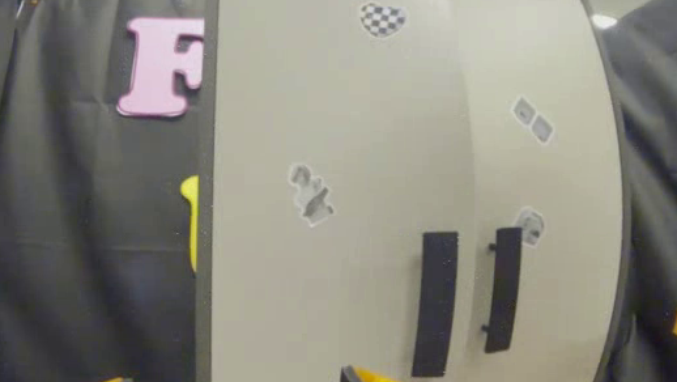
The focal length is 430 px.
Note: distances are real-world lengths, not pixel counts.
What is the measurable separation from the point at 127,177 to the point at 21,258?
35.1 cm

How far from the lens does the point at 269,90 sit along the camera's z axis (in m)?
0.426

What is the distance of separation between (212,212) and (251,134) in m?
0.104

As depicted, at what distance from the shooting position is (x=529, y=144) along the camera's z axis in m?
0.489

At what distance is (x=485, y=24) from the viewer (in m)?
0.492

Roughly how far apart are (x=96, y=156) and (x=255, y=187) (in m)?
0.672

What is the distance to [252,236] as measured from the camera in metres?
0.420

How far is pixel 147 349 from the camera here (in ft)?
2.783

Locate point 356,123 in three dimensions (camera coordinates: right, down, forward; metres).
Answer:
(0.019, -0.075, 0.410)

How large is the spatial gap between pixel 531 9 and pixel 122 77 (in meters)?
0.941

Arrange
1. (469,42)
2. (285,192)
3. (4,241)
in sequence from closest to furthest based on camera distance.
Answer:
(285,192), (469,42), (4,241)

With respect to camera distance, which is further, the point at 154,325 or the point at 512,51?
the point at 154,325

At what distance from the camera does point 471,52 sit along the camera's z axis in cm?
48.5

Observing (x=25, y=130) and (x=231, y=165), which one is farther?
(x=25, y=130)

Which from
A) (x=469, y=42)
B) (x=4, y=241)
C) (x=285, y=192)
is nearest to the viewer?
(x=285, y=192)

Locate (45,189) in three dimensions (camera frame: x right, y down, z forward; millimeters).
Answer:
(-685, 2, 809)

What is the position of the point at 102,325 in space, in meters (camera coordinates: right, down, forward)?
(-0.528, 0.371, 0.817)

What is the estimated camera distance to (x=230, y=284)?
0.421 meters

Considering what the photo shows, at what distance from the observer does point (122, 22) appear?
0.946 meters

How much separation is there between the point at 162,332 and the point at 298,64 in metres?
0.783

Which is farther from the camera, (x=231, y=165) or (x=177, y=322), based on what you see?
(x=177, y=322)

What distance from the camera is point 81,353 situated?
78.3 cm

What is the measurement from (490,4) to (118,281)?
37.83 inches
